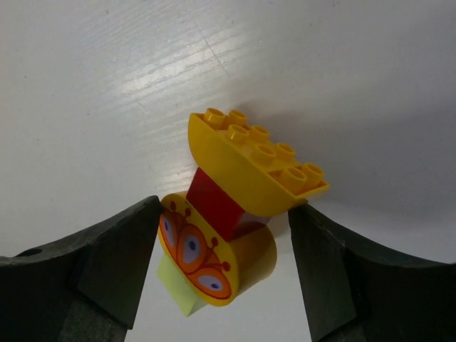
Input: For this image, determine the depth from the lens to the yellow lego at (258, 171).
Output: 10.0 cm
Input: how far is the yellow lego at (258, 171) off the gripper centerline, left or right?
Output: right by 1.5 cm
